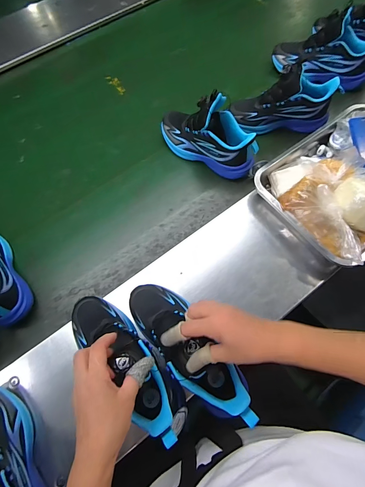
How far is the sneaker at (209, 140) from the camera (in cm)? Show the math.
Opposite edges: (177, 111), (233, 180)
Physical span across the line of sight: about 19.8 cm
Apparent span = sqrt((233 - 177)^2 + (180 - 111)^2) = 89 px
Focal length: about 280 px
Distance = focal length * physical span / apparent span = 280 * 19.8 / 89 = 62.3 cm
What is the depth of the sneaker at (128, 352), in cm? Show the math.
Opposite edges: (76, 302), (177, 441)
Physical span across the line of sight: about 26.2 cm
Apparent span = sqrt((177 - 76)^2 + (441 - 302)^2) = 172 px
Distance = focal length * physical span / apparent span = 280 * 26.2 / 172 = 42.7 cm
